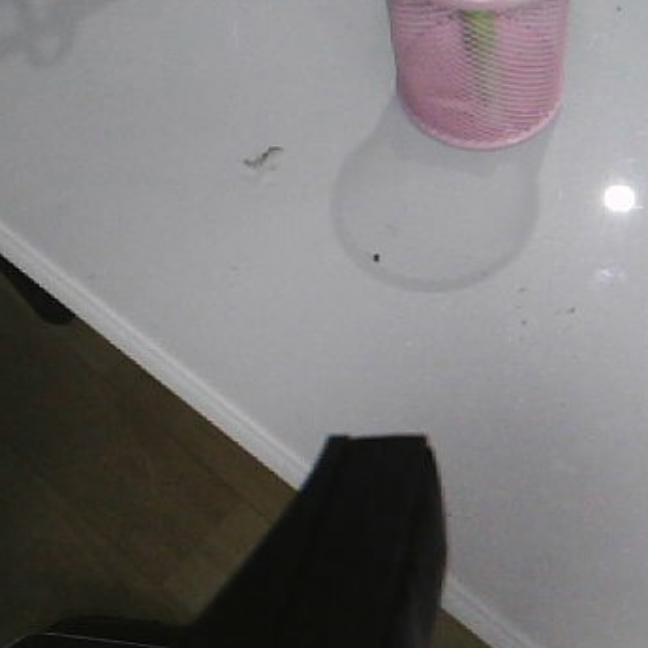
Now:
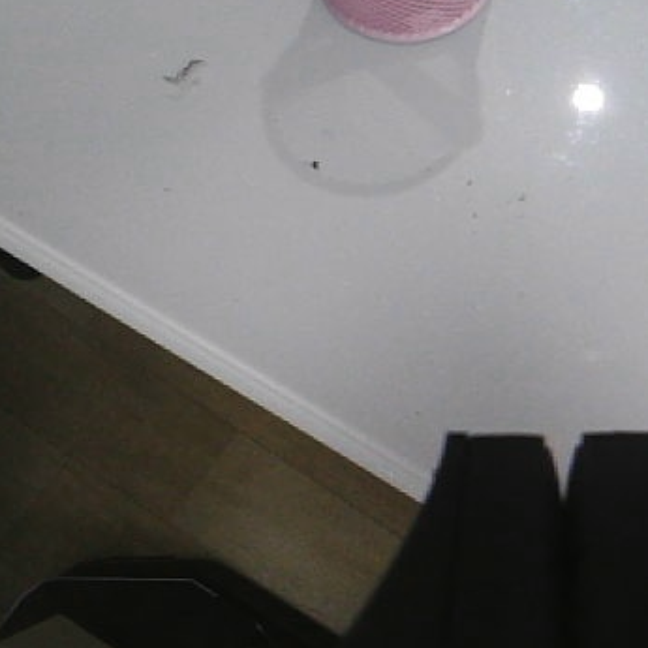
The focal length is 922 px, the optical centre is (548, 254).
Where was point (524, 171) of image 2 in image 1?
[575, 284]
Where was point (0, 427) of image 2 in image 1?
[9, 469]
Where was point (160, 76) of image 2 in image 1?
[239, 158]
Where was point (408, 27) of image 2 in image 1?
[477, 135]
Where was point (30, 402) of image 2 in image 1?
[42, 448]
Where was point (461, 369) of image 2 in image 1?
[495, 473]
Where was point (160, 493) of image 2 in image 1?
[156, 554]
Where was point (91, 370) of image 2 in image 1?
[105, 422]
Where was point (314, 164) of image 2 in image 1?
[375, 256]
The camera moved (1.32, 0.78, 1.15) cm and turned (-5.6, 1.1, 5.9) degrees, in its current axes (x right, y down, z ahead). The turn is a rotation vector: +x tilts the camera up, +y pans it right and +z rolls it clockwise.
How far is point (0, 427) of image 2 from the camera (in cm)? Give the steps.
In image 1: (9, 469)
Lens distortion: too large to triangulate
Estimated depth: about 115.0 cm
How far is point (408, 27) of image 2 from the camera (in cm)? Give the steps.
In image 1: (477, 135)
Lens distortion: small
With the camera's turn undone = (477, 135) rotated by (5.6, -1.1, -5.9) degrees = (441, 51)
Shift in x = 441 - 408 = 33 px
Pixels from centre = 441 - 548 = -107 px
Depth = (focal length * move right - pixels from centre * move ahead) / shift = (922 * 1.32 - (-107) * 1.15) / 33 = (1217.04 - (-123.05)) / 33 = 1340.09 / 33 = 40.6 cm
